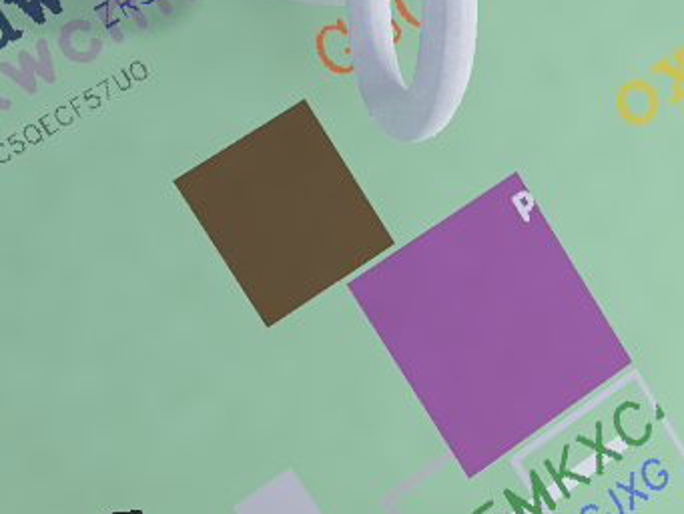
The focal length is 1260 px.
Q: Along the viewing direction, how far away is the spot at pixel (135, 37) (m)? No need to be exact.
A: 0.30 meters.
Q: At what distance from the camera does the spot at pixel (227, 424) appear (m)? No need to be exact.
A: 0.31 meters.
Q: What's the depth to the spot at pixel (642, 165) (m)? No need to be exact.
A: 0.32 meters.
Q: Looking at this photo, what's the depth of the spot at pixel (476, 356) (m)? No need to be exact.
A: 0.32 meters.
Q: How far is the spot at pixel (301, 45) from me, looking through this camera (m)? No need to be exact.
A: 0.31 meters.
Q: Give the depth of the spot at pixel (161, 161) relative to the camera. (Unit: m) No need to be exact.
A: 0.30 meters.
